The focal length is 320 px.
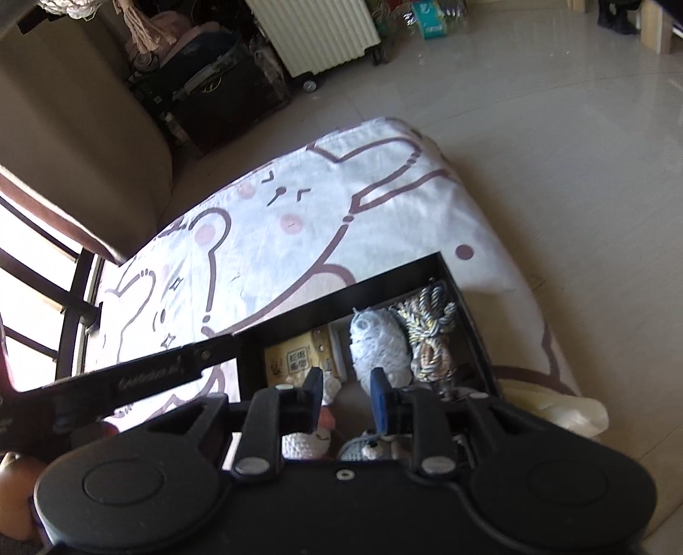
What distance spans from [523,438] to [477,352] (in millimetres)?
178

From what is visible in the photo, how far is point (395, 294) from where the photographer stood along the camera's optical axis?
11.13 inches

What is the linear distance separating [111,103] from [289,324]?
109.8 cm

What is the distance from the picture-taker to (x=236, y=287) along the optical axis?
0.404 metres

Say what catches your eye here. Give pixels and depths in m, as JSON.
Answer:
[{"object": "tissue pack", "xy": [295, 357], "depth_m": 0.293}, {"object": "box", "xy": [325, 305], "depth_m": 0.275}, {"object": "cream bag", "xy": [551, 412], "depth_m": 0.203}]

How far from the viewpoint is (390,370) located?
24.8 centimetres

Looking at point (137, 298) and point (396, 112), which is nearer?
point (137, 298)

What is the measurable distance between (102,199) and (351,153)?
63.5 cm

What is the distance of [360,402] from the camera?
0.277m

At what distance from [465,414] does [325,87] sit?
1.162 metres

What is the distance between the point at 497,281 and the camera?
291 millimetres

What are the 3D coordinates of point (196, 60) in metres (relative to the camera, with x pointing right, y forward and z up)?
(-0.516, 0.766, 0.804)

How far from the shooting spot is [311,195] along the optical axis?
0.431 metres

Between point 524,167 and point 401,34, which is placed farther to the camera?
point 401,34

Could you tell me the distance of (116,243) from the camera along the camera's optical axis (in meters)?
0.601

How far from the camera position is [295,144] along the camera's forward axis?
826 mm

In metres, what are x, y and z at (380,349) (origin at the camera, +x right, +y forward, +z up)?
(0.026, 0.254, -0.042)

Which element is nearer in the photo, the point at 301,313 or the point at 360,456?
the point at 360,456
